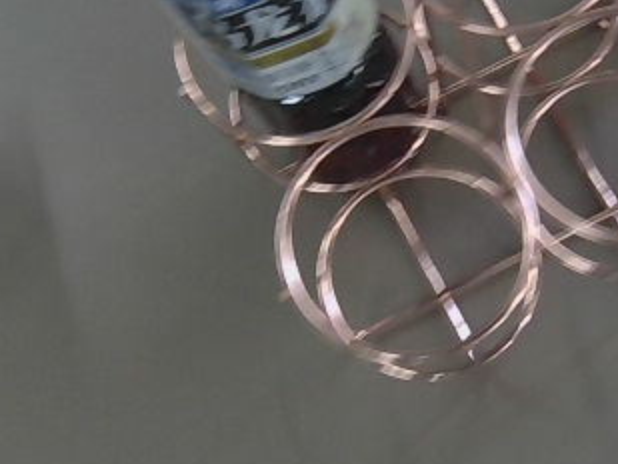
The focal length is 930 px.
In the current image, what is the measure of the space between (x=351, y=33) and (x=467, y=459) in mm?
192

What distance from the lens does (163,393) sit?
444mm

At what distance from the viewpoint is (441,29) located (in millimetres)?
456

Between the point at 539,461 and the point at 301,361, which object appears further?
the point at 301,361

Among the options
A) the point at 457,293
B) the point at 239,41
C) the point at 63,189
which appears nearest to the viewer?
the point at 239,41

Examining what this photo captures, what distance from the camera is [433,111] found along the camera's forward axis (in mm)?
413

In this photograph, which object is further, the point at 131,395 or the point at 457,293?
the point at 131,395

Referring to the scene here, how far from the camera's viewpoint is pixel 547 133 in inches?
16.80

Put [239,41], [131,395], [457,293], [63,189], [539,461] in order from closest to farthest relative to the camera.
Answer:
1. [239,41]
2. [539,461]
3. [457,293]
4. [131,395]
5. [63,189]

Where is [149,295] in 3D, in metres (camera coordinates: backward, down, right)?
(-0.458, 0.030, -0.075)

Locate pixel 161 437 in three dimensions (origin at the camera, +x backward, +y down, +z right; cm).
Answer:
(-43.9, 9.5, -6.7)

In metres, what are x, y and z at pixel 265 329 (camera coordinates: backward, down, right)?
(-0.439, 0.045, -0.020)

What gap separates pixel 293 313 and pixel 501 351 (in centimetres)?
9.9

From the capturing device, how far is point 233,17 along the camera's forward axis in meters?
0.291

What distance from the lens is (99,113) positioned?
0.489 meters

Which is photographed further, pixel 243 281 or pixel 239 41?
pixel 243 281

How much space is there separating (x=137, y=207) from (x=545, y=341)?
0.208 m

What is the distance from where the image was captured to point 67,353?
46.1 centimetres

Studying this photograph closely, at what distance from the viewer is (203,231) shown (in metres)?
0.459

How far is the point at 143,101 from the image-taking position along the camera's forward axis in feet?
1.591

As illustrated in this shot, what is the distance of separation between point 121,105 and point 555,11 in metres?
0.221

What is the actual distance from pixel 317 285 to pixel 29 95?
18.5 centimetres

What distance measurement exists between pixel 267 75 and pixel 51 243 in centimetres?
19.8
